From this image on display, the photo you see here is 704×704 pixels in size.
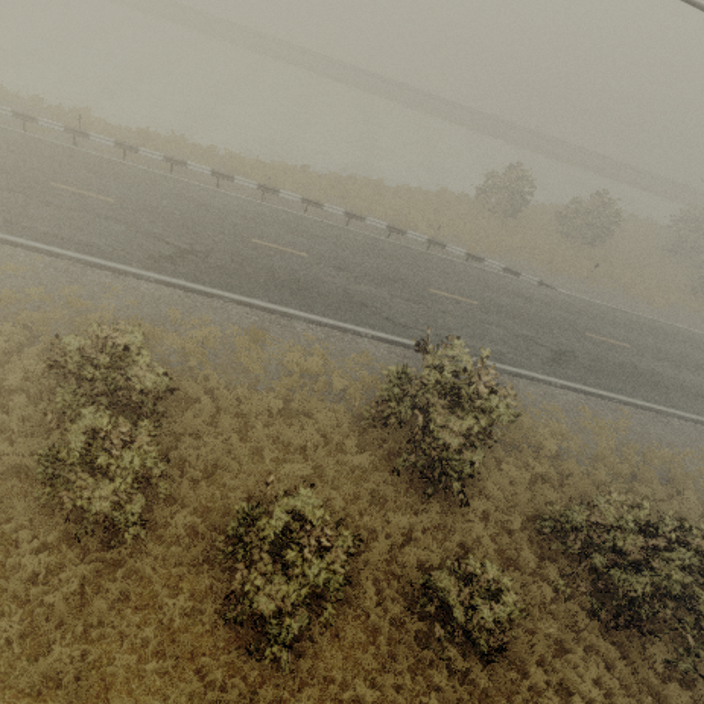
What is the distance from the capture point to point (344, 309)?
56.8ft

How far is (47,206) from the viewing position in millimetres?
16114

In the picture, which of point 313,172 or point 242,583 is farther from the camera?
point 313,172

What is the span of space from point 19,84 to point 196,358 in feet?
71.2

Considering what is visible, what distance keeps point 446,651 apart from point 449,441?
13.3 feet

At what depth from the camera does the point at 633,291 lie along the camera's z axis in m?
27.8

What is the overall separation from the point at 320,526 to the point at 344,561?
0.78 metres

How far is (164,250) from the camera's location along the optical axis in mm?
16459

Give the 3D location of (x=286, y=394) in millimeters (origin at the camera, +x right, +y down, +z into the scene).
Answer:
(-1877, 1171, 13691)

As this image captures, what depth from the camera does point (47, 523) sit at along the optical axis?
375 inches

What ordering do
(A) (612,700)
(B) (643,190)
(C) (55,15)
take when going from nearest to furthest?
1. (A) (612,700)
2. (C) (55,15)
3. (B) (643,190)

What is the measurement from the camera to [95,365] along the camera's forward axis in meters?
9.94

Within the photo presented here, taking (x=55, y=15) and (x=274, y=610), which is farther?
(x=55, y=15)

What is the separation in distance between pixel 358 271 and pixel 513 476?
9.59m

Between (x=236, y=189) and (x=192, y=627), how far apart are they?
59.4ft

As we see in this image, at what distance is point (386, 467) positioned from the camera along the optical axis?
525 inches

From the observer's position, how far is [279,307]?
16.3 meters

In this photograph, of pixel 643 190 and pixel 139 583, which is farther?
pixel 643 190

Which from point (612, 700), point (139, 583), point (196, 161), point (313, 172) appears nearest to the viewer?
point (139, 583)

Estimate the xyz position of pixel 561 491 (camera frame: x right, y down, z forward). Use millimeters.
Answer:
(6187, 4117, 14804)

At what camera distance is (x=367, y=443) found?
13255 mm
